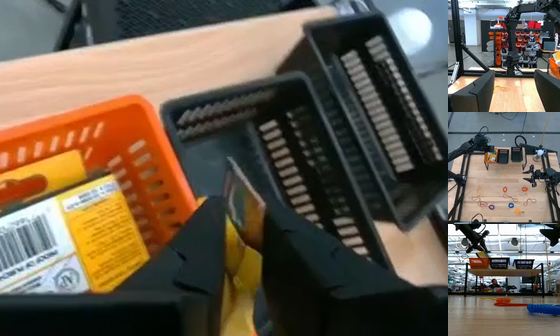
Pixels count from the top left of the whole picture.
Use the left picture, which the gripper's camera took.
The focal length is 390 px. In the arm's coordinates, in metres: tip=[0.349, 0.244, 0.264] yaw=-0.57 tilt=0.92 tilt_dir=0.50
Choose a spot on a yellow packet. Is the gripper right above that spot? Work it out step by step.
Yellow packet: pixel (237, 236)
Where the gripper would land: (131, 247)
Offset right in the image ≈ -0.003 m
Offset up in the image ≈ -0.008 m (measured in the arm's xy plane; from this camera angle, the point appears above the landing spot)
Image right, in the arm's axes = (cos(yaw), sin(yaw)) = (cos(-0.57), sin(-0.57)) = (0.842, -0.540)
Image up, in the arm's axes = (-sin(yaw), cos(yaw)) = (0.540, 0.842)
Move = offset right * image right + offset up * image up = -0.003 * (0.842, -0.540) + (-0.008) * (0.540, 0.842) = (-0.007, -0.005) m
Goal = tip + move = (0.349, 0.244) + (-0.007, -0.005) = (0.342, 0.239) m
Distance to move = sqrt((-0.007)^2 + (-0.005)^2) = 0.009 m
Lined up (within 0.02 m)? 0.009 < 0.02, so yes
